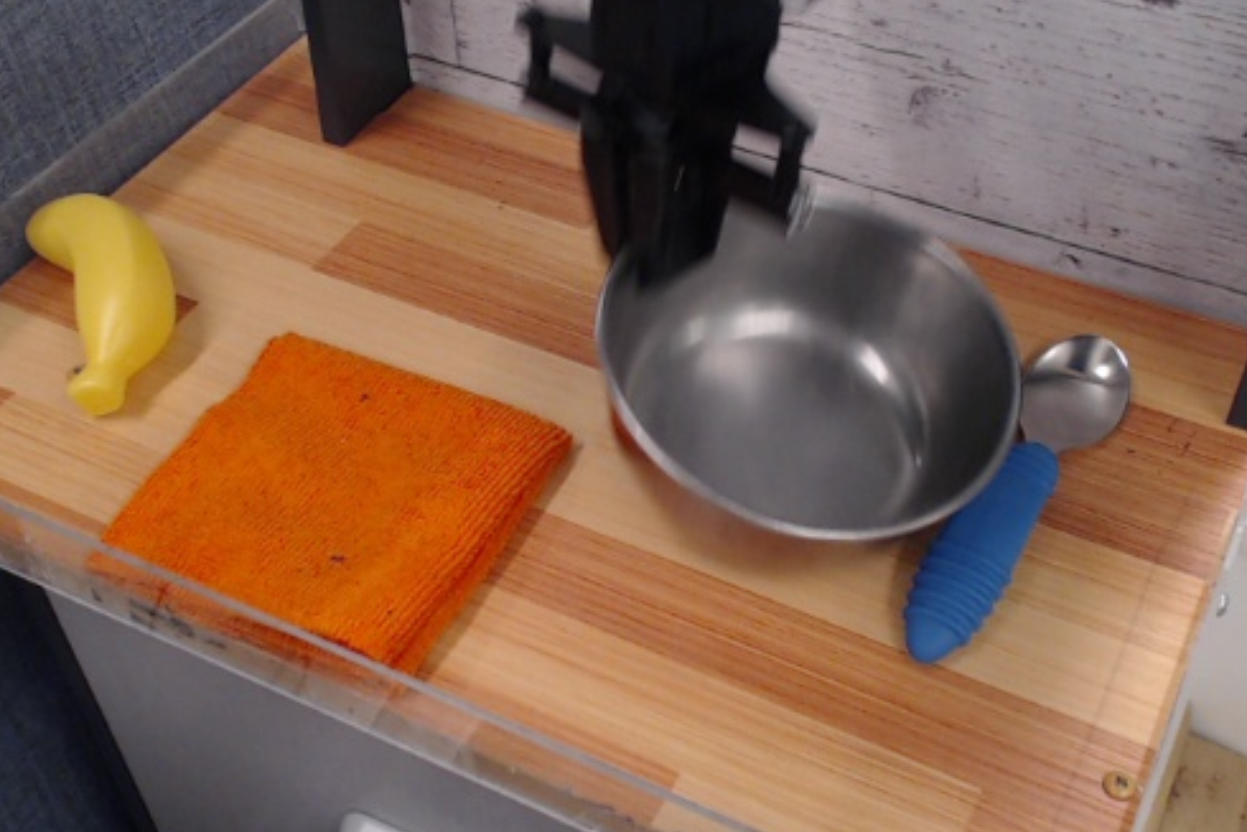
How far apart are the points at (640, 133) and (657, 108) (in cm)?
0.9
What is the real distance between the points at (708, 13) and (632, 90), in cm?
2.8
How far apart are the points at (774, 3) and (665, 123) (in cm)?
4.3
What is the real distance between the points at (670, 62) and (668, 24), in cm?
1.1
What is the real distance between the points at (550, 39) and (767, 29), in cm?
6.0
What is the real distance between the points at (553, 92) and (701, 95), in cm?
6.3
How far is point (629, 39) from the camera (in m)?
0.399
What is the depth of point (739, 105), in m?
0.395
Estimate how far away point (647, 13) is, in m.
0.389
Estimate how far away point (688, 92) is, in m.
0.399
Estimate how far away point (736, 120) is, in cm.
39.1
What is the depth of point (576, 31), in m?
0.424
